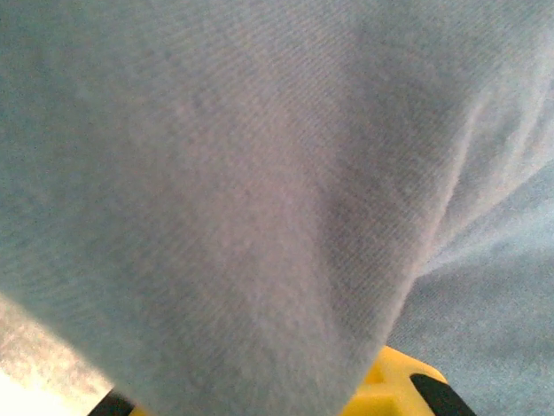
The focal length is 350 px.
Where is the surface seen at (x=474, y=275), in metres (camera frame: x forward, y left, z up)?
(0.135, -0.077, -0.026)

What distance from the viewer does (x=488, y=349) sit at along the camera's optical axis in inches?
5.32

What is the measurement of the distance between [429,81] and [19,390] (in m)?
0.124

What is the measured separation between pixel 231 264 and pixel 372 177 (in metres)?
0.039

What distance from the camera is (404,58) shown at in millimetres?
84

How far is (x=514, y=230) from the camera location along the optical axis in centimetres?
13.1

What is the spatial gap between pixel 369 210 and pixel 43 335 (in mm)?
82

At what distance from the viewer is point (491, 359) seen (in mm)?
135

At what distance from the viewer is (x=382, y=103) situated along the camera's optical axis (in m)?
0.083

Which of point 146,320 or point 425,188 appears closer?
point 146,320

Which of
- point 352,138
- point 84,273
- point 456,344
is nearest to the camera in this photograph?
point 84,273

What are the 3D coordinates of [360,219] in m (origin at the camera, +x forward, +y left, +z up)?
(0.078, -0.019, -0.003)

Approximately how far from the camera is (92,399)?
0.090 metres

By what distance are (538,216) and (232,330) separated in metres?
0.130

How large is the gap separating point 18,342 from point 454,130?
4.55 inches

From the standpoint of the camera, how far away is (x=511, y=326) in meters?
0.136

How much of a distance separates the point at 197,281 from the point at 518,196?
0.407 feet

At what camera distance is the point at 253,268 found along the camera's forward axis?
0.214 ft

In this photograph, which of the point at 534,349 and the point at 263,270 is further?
the point at 534,349

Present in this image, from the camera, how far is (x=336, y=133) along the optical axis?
0.262 feet

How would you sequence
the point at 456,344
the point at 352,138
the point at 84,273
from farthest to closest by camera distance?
the point at 456,344 → the point at 352,138 → the point at 84,273

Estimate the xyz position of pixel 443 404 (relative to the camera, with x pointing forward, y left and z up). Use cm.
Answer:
(5.5, -2.6, -3.1)

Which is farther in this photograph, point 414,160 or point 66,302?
point 414,160
